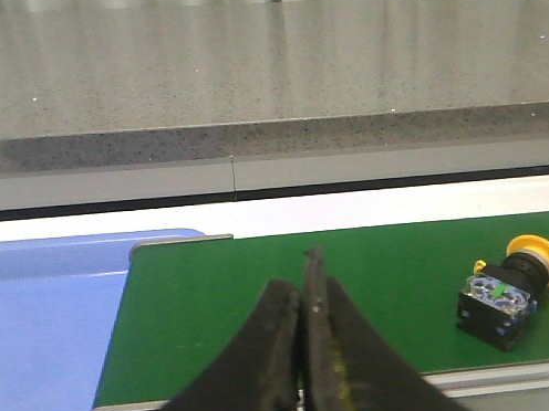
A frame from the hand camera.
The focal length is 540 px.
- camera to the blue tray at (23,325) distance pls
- 46.0 centimeters
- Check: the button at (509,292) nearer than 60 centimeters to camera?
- yes
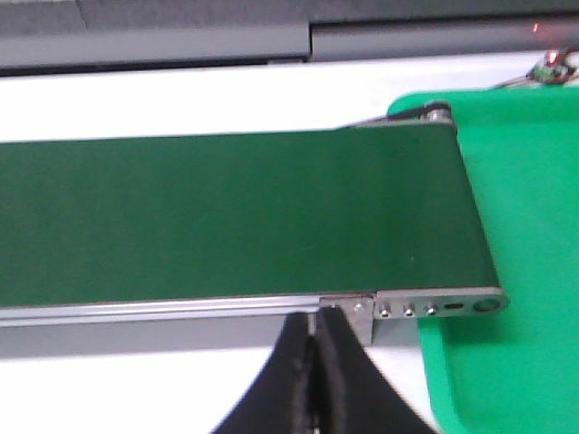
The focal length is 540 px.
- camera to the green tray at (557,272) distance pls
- 40.2 centimeters
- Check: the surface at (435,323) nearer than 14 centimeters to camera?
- no
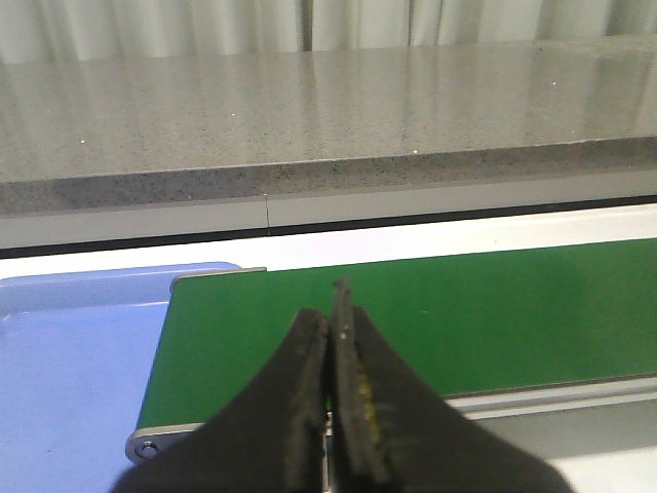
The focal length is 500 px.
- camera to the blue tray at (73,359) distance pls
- 43.7 centimeters
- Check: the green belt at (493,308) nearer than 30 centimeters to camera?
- no
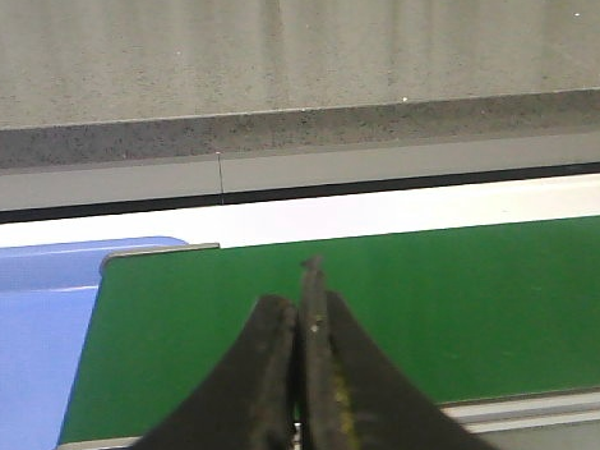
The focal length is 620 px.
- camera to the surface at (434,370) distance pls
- 33.6 centimeters
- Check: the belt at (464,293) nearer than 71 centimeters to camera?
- yes
